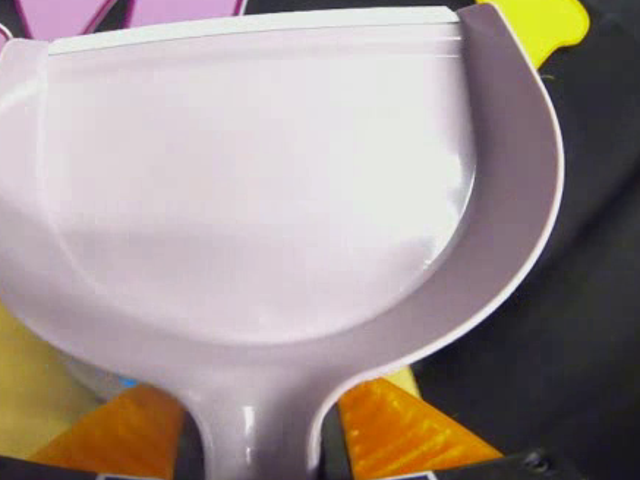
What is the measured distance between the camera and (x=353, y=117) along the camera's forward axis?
16.3 centimetres

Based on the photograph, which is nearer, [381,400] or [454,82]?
[381,400]

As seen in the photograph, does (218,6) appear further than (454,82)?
Yes

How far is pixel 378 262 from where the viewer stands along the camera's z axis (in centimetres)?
16.5

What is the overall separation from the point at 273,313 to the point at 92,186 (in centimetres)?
8.5

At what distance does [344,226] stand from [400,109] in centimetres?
5.3

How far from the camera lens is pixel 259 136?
16.1cm

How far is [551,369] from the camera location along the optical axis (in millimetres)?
613

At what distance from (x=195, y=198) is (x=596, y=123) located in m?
0.594

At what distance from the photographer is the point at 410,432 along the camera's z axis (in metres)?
0.106

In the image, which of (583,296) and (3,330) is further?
(583,296)

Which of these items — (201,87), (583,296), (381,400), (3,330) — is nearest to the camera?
(381,400)

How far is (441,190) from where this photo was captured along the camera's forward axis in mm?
167

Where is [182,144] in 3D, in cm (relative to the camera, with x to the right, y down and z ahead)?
(-4.9, -3.8, 15.9)

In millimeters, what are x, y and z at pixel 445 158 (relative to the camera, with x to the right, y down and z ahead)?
(47, -32, 167)

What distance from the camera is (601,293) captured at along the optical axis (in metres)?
0.585

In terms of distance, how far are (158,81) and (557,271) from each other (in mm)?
648

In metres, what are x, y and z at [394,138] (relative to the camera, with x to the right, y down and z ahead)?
(0.028, -0.041, 0.165)

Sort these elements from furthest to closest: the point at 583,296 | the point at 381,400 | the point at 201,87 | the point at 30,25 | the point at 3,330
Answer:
the point at 583,296, the point at 3,330, the point at 30,25, the point at 201,87, the point at 381,400

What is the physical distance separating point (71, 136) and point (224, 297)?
9.1 cm

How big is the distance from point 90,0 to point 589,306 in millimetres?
740

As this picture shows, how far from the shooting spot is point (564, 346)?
0.607 metres

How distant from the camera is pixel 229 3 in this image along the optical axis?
1.173ft
